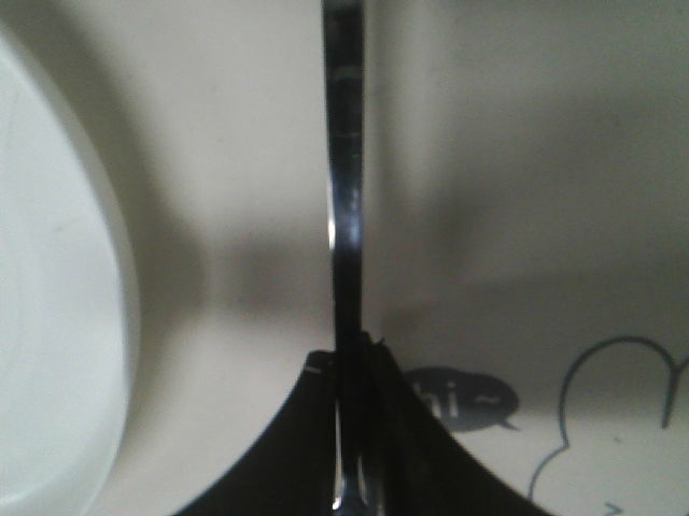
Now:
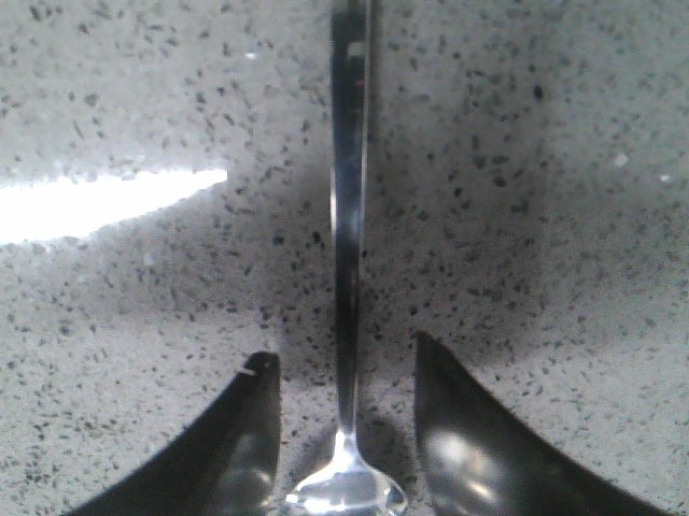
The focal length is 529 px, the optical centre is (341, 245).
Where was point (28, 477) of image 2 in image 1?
out of view
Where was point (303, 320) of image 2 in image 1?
out of view
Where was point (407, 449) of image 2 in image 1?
out of view
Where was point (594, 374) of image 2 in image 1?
out of view
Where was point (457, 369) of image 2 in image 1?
on the gripper
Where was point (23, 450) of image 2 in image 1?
out of view
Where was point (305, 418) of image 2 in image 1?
out of view
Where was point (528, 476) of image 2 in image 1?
on the gripper
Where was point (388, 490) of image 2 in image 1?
out of view
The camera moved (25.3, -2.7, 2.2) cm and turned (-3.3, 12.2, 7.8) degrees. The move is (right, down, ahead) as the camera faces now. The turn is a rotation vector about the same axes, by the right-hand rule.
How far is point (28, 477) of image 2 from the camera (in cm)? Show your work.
Match in image 1: out of view, so can't triangulate
Estimated depth ~ 14.0 cm
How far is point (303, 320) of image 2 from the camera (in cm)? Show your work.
Match in image 1: out of view, so can't triangulate
Estimated depth ~ 13.3 cm
